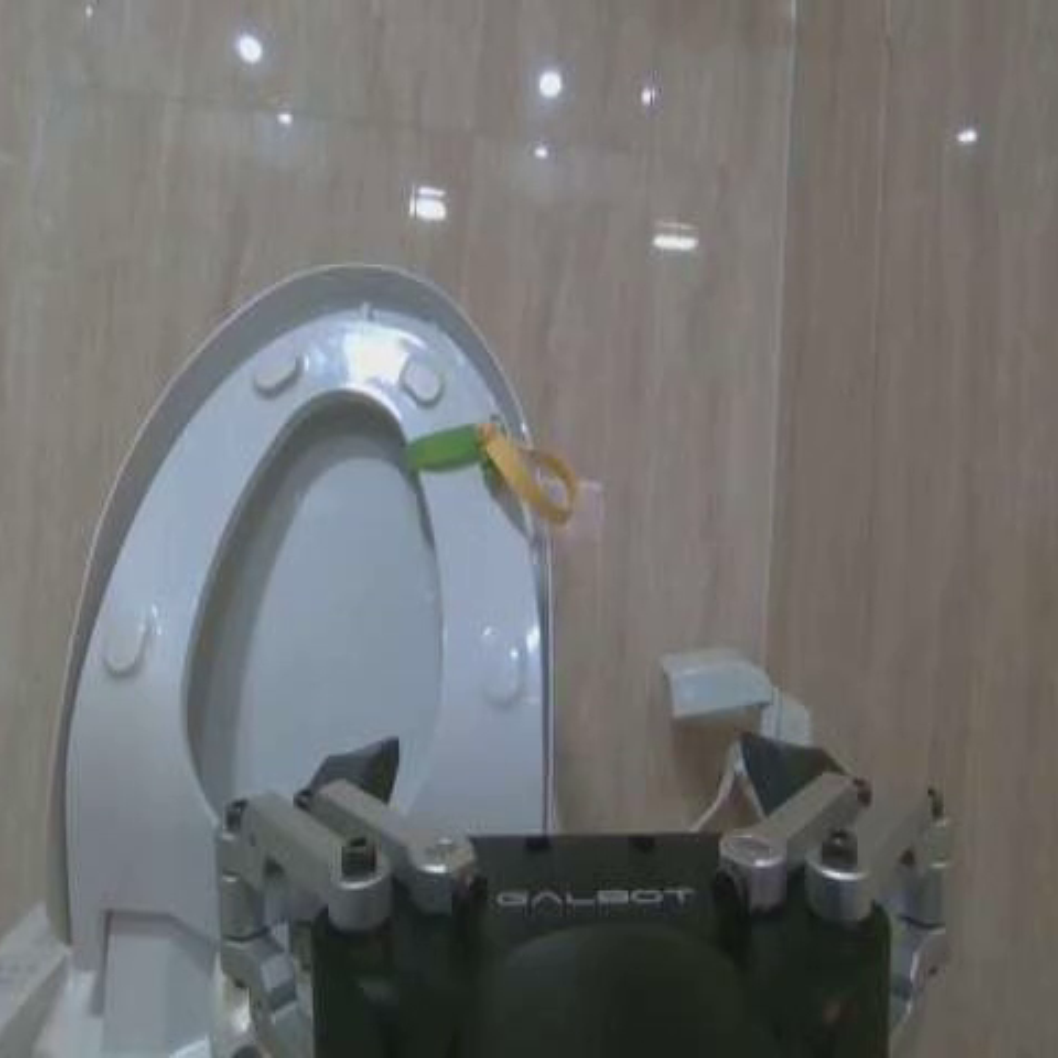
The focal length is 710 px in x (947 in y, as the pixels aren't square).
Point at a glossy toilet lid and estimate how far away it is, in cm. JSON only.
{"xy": [298, 600], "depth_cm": 63.0}
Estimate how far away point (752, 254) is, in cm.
94.6
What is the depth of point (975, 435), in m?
0.524
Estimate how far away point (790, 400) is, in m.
0.898
